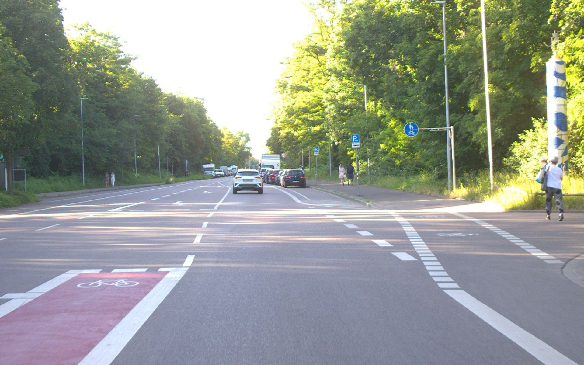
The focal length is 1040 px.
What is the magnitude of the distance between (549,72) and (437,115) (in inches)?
258

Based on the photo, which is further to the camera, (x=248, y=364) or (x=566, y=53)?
(x=566, y=53)

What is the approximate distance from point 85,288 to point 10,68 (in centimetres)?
3632

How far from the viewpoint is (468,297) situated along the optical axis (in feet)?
39.2

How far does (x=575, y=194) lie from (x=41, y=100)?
25.0 meters

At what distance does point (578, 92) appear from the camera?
41428 millimetres

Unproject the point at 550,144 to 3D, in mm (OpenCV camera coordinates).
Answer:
(10074, -1340, 40311)

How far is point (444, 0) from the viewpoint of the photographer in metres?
46.2

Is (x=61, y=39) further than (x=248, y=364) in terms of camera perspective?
Yes

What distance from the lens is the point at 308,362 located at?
8090mm

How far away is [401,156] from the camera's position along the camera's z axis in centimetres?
6998

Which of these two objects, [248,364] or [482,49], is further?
[482,49]

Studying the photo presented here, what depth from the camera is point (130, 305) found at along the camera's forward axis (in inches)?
444

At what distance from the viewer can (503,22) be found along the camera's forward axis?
45027 millimetres

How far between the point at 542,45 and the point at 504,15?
2055mm

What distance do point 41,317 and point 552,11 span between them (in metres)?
36.6

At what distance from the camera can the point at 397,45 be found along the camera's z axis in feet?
169

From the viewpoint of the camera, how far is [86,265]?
16.1 m

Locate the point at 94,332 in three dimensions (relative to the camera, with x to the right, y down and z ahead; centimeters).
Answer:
(-177, 139, 944)

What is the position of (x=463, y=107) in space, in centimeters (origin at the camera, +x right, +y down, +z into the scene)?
(828, -337, 4990)

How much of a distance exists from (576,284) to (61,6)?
45.3m

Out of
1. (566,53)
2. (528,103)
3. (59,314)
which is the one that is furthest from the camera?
(528,103)

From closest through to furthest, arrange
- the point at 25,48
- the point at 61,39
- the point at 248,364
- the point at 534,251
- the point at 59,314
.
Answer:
the point at 248,364 < the point at 59,314 < the point at 534,251 < the point at 25,48 < the point at 61,39
